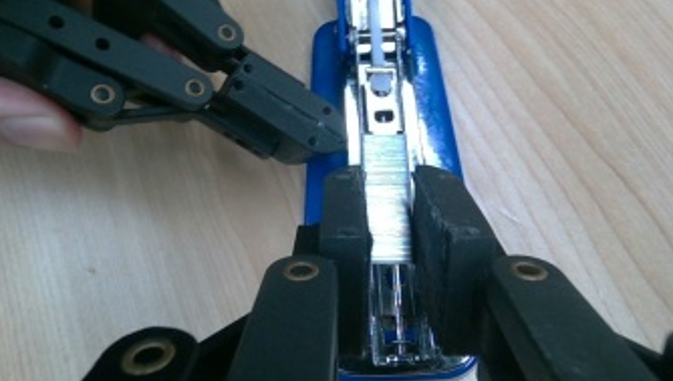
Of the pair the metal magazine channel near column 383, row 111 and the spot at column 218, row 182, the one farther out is the spot at column 218, row 182.
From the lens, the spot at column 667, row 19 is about 17.5 cm away.
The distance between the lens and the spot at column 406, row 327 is 10.6 cm.
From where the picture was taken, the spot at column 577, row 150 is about 16.0 cm away.
